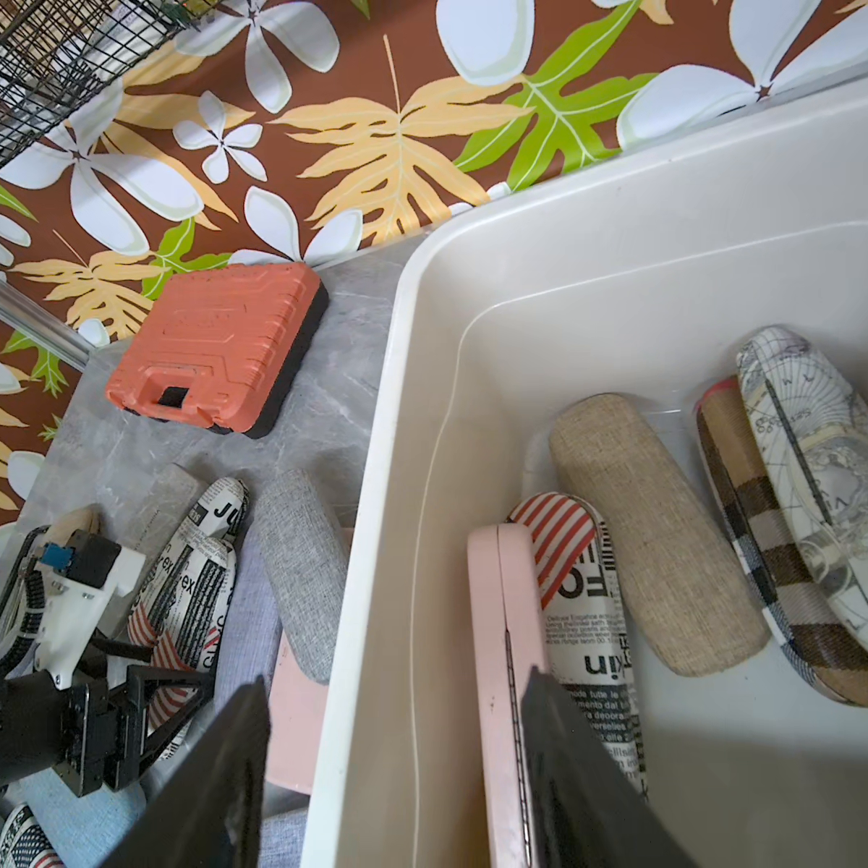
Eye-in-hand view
Q1. What is the storage box @ (x=867, y=215)'s position relative to the fingertips, in the tool frame? Give it in inches.
A1. 7.9 to the right, 2.9 up and 6.2 forward

Q2. How far off is the pink case @ (x=505, y=610) from the hand's fingertips? Give it in inches.
A2. 5.1

